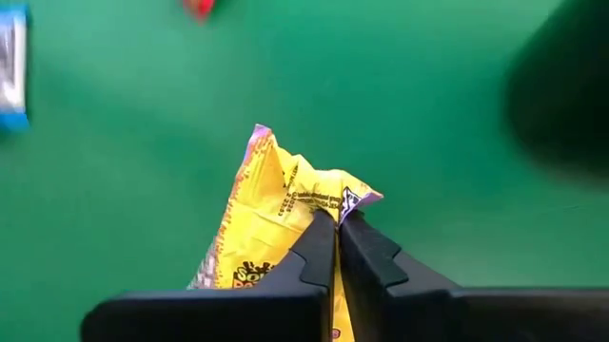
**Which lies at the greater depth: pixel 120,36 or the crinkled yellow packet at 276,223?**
pixel 120,36

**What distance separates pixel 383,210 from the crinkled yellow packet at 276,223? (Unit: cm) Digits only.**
10.4

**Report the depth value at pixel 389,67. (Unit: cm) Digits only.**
20.4

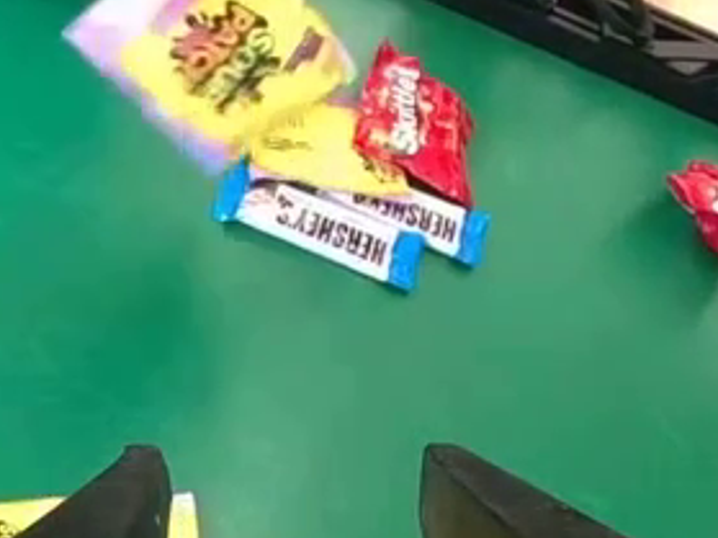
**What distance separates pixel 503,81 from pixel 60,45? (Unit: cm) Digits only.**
25.4

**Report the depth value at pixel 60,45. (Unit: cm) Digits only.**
39.9

